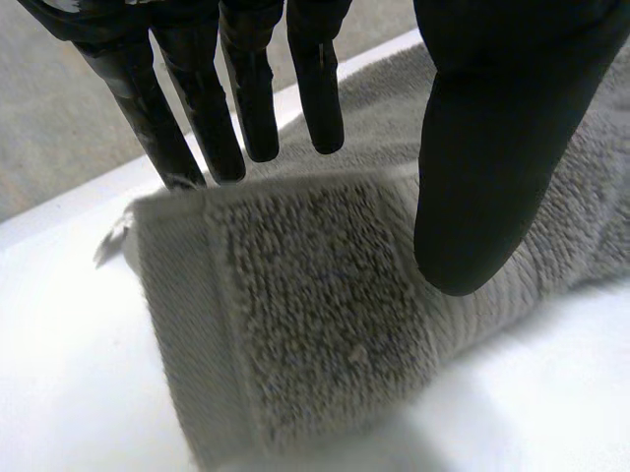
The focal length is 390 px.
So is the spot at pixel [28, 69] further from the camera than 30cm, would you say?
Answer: Yes
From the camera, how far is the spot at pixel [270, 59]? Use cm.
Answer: 61.4cm
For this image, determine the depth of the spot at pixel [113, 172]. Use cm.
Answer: 56.3cm
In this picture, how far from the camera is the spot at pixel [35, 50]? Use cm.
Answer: 48.9cm
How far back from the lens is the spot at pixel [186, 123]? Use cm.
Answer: 58.9cm
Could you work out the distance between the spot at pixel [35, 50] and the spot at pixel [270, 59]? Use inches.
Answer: 12.4in
